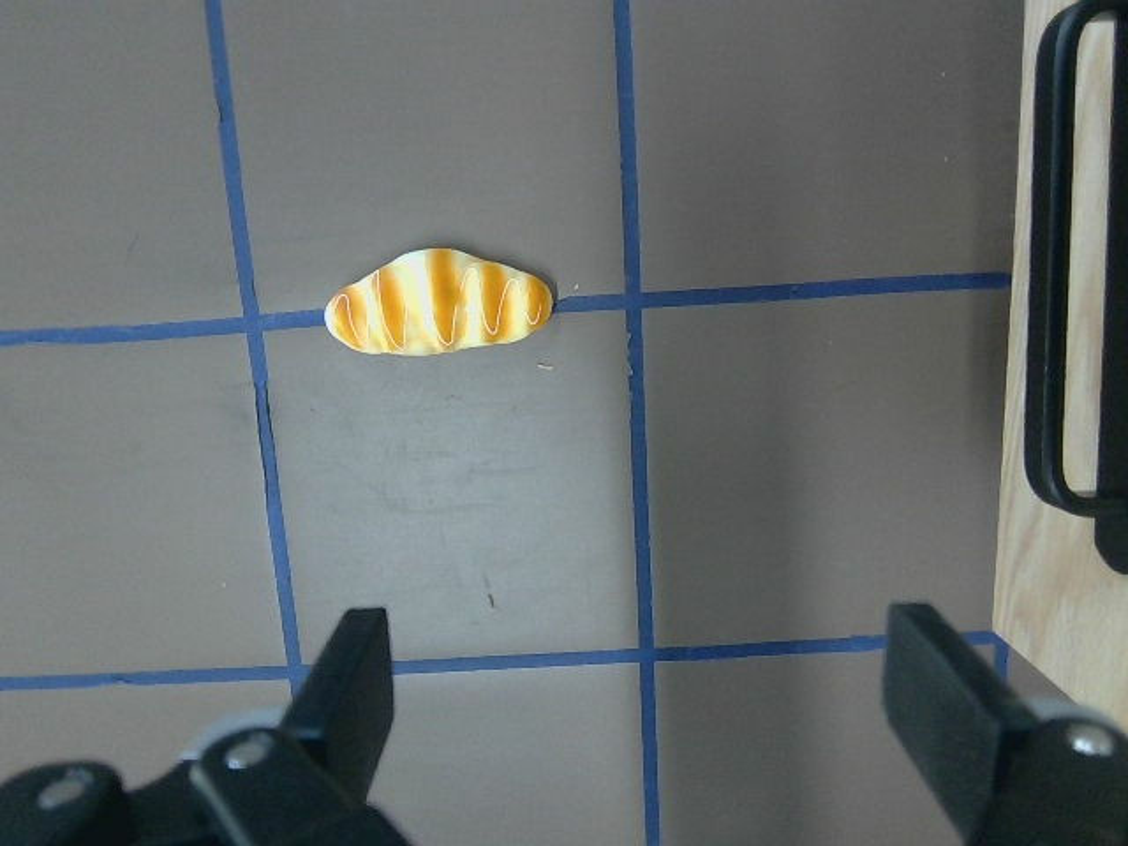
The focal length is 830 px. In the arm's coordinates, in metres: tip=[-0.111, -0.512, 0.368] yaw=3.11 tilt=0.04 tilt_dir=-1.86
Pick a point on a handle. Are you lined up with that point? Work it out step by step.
Handle: at (1054, 78)
Where the gripper would land: (603, 385)
Offset right in the image ≈ 0.173 m
Offset up in the image ≈ 0.140 m
Image right, in the arm's axes = (cos(yaw), sin(yaw)) = (cos(3.11), sin(3.11)) = (-1.000, 0.032)
Image up, in the arm's axes = (-sin(yaw), cos(yaw)) = (-0.032, -1.000)
Move = offset right × image right + offset up × image up = 0.173 × (-1.000, 0.032) + 0.140 × (-0.032, -1.000) = (-0.177, -0.134) m
Goal = tip + move = (-0.111, -0.512) + (-0.177, -0.134) = (-0.288, -0.646) m
Distance to move = √((-0.177)² + (-0.134)²) = 0.222 m
Lined up (within 0.02 m)? 0.222 ≥ 0.02, so no
